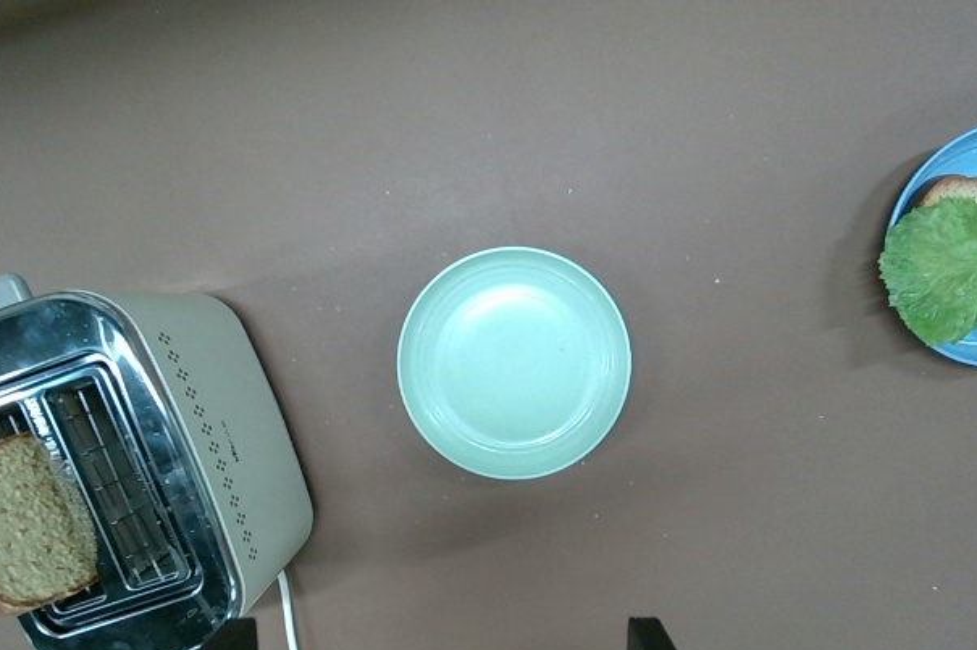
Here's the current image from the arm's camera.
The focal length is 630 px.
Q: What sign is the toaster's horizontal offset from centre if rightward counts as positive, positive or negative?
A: negative
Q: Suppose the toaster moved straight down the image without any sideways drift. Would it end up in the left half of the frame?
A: yes
